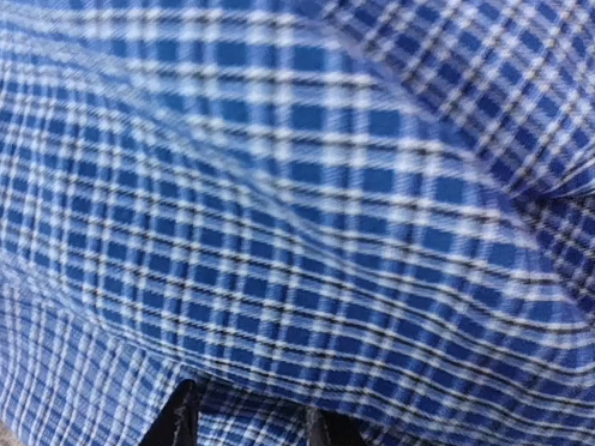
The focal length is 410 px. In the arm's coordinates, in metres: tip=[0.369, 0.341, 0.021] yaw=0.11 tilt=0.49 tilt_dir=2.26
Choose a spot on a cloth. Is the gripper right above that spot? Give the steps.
Cloth: pixel (294, 156)
Where the gripper would land: (254, 392)
Gap right in the image ≈ 0.012 m
Gap up in the image ≈ 0.058 m
Image right, in the arm's axes = (cos(yaw), sin(yaw)) = (cos(0.11), sin(0.11)) = (0.994, 0.110)
Image up, in the arm's axes = (-sin(yaw), cos(yaw)) = (-0.110, 0.994)
Move = gap right * image right + gap up * image up = 0.012 * (0.994, 0.110) + 0.058 * (-0.110, 0.994) = (0.006, 0.059) m
Goal = tip + move = (0.369, 0.341) + (0.006, 0.059) = (0.375, 0.400) m
Distance to move = sqrt(0.006^2 + 0.059^2) = 0.059 m
Lined up (within 0.02 m)? 0.059 >= 0.02, so no
